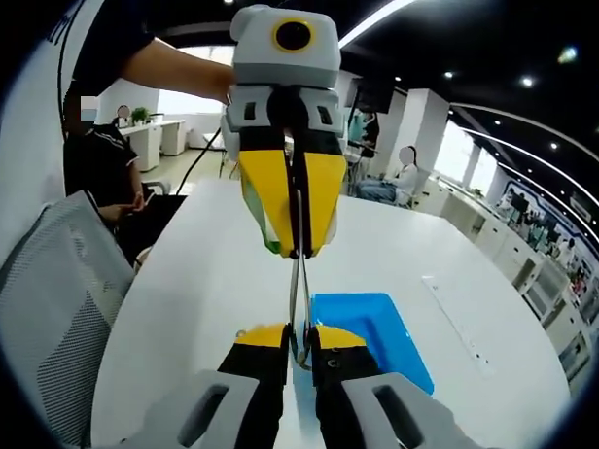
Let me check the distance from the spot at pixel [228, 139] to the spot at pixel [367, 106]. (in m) 1.90 m.
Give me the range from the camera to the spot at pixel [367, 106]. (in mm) 1565 mm.
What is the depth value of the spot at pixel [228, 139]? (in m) 0.10 m.
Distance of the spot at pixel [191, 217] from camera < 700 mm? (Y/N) Y.
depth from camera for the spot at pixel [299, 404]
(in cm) 16 cm.
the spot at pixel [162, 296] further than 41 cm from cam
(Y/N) N.
